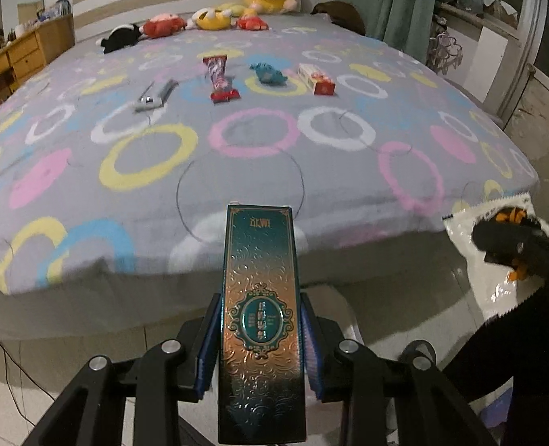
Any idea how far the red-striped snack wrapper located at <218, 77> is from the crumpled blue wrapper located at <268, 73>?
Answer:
They're about 82 millimetres apart.
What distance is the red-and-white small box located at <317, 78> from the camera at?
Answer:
Roughly 336 millimetres from the viewpoint.
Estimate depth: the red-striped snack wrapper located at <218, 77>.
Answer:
Around 297 millimetres.
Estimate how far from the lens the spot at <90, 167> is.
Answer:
203 millimetres from the camera.
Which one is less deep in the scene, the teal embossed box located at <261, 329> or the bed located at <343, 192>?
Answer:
The teal embossed box is closer to the camera.
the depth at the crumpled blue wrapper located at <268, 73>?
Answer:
Estimated at 334 millimetres.
